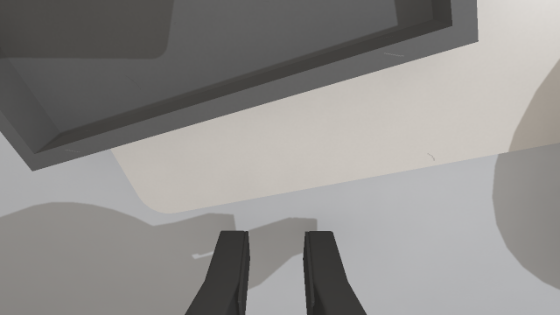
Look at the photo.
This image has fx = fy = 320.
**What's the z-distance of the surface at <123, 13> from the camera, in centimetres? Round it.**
9 cm

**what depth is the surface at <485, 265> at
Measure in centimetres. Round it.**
13 cm

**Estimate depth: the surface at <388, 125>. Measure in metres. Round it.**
0.10 m

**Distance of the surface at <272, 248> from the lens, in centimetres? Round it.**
13 cm

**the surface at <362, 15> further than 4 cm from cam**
yes

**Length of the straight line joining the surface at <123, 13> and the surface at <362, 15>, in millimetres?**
65 mm

